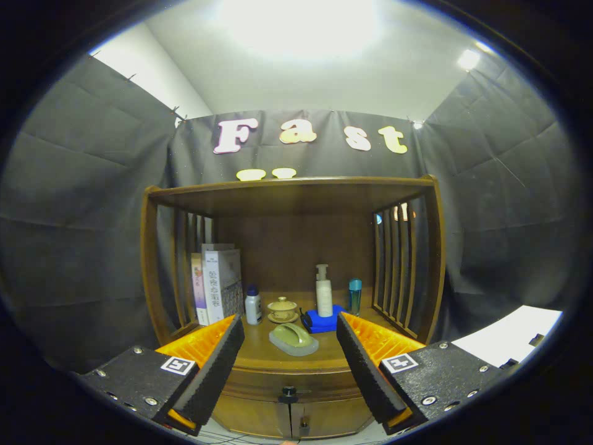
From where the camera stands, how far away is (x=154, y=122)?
39.79 inches

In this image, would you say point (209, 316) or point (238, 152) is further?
point (238, 152)

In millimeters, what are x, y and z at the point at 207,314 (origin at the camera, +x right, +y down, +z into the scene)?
(-238, 282, 451)

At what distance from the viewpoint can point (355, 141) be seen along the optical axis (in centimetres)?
131.1

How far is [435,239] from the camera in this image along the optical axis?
299 mm

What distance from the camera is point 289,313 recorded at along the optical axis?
1.623 ft

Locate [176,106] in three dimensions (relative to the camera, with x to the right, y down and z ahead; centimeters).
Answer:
(-105.5, -121.7, 128.1)

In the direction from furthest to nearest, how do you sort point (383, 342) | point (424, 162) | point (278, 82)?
1. point (278, 82)
2. point (424, 162)
3. point (383, 342)

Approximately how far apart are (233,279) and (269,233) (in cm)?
20.9

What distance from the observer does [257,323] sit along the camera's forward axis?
0.48 metres

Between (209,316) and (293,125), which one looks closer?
(209,316)

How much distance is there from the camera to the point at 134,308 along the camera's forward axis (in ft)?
2.08

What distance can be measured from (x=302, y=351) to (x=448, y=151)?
1424mm

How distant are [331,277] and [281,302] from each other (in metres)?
0.19

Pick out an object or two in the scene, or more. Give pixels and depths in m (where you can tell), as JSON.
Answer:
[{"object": "green scrubber", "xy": [293, 339], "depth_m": 0.361}, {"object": "drawer", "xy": [289, 383]}, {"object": "lidded cup", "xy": [282, 308], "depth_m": 0.494}, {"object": "pump bottle", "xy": [323, 290], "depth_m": 0.532}, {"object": "wooden cabinet", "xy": [292, 204]}, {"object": "blue cloth", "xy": [320, 322], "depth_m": 0.462}]

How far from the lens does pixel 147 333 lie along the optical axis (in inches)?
24.84

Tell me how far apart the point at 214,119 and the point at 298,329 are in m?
1.70

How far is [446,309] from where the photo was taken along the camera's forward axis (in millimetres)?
847
